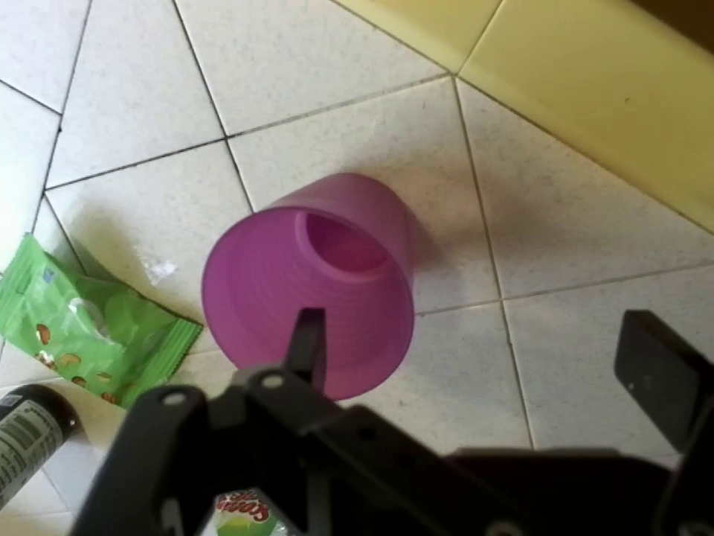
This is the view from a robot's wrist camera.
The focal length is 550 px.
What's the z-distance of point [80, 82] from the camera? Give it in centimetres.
Approximately 26.0cm.
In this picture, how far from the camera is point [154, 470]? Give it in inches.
Approximately 3.5in.
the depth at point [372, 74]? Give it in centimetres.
Approximately 23.5cm.
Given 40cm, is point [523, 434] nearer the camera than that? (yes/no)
Yes.
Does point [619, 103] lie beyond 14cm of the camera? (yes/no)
Yes.
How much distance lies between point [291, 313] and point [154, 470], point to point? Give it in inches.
Approximately 5.5in.
